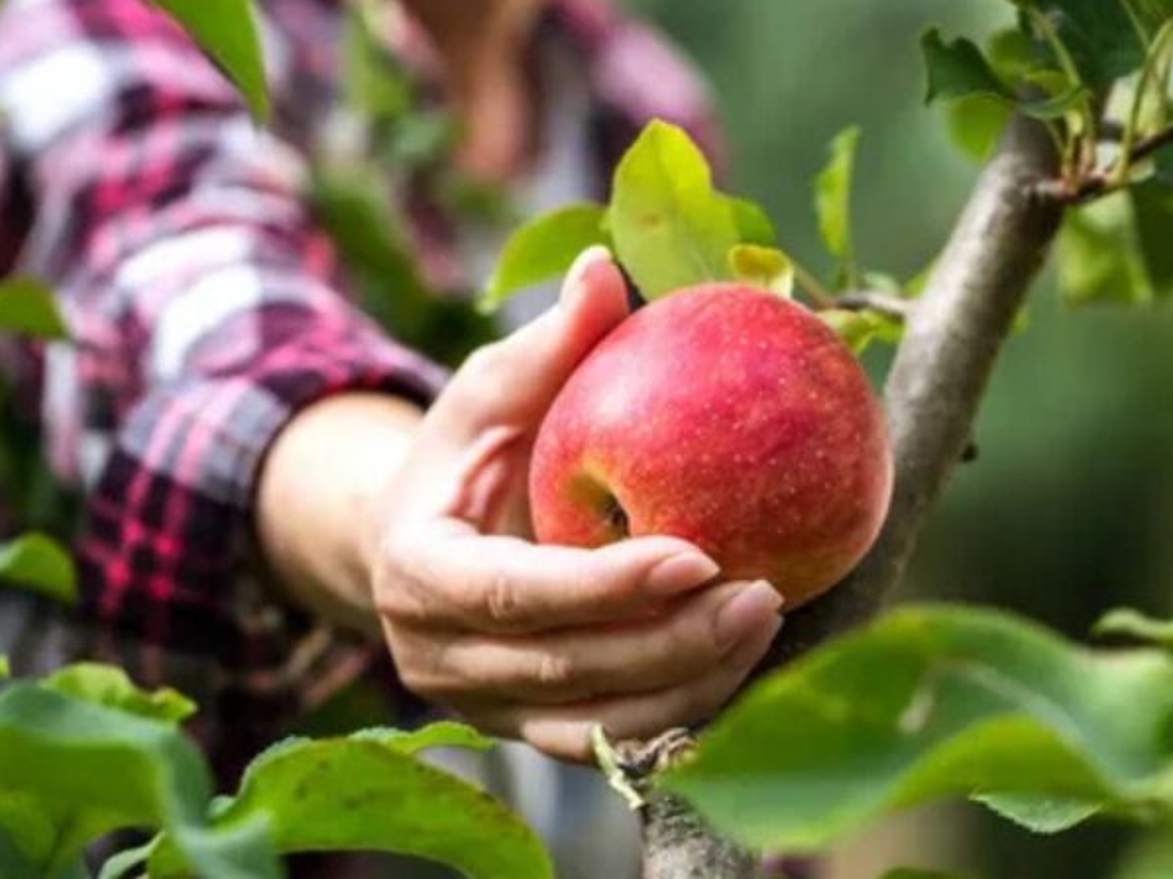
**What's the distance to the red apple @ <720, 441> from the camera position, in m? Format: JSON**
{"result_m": 0.842}

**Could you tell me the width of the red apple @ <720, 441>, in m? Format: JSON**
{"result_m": 0.074}

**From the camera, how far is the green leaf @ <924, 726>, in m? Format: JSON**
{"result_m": 0.640}

